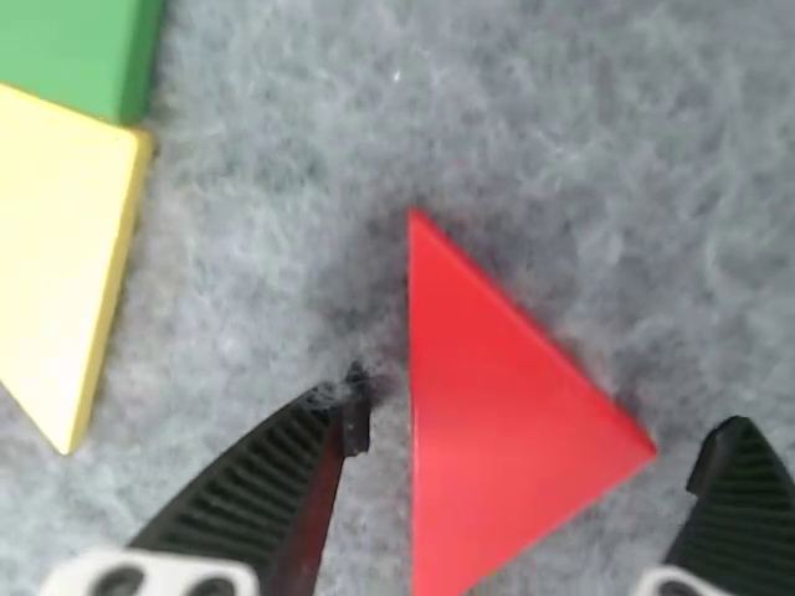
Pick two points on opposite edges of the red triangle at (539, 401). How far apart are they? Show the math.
Physical span: about 3.8 cm
Edge pixels: (412, 403), (609, 400)
Span in the image = sqrt((609 - 412)^2 + (403 - 400)^2) = 197 px
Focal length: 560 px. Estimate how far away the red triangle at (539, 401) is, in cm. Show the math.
Depth = focal length * physical span / span in the image = 560 * 3.8 / 197 = 10.8 cm
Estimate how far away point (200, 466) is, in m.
0.125
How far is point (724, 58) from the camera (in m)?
0.091
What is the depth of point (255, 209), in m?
0.103
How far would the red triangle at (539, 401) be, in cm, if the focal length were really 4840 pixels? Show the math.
Depth = focal length * physical span / span in the image = 4840 * 3.8 / 197 = 93.4 cm
